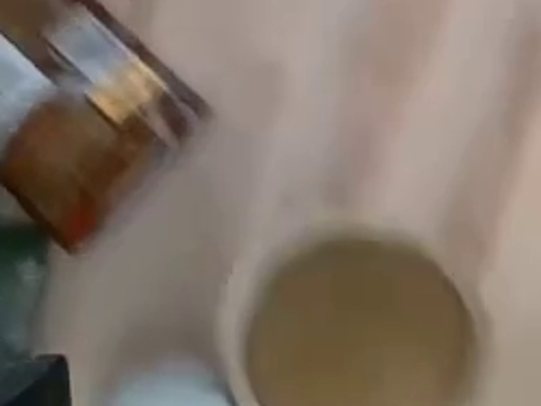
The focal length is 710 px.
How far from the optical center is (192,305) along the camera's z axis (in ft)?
0.866

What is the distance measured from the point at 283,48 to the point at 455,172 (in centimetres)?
7.8

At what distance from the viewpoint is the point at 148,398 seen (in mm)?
231

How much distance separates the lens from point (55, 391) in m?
0.097

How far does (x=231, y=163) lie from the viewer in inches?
10.42

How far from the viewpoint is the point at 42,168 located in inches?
9.80

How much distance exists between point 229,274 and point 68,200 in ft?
0.212

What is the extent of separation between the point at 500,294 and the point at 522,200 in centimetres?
3.5

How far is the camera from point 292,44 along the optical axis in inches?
10.43

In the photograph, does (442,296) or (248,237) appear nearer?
(442,296)

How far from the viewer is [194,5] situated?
266 mm

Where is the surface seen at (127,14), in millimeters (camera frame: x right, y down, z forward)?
(-54, -70, 267)

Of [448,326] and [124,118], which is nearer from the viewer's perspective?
[448,326]

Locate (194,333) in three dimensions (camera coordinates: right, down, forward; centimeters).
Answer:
(-2.9, 5.0, 26.4)

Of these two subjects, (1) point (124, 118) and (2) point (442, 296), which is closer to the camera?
(2) point (442, 296)

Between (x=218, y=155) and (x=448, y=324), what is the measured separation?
0.134 m

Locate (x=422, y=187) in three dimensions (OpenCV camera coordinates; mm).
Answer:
(56, -5, 262)

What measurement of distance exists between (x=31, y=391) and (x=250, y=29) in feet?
0.653

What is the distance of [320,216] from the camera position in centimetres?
26.3

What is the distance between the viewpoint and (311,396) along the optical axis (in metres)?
0.153

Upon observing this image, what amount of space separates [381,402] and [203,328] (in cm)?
12.2
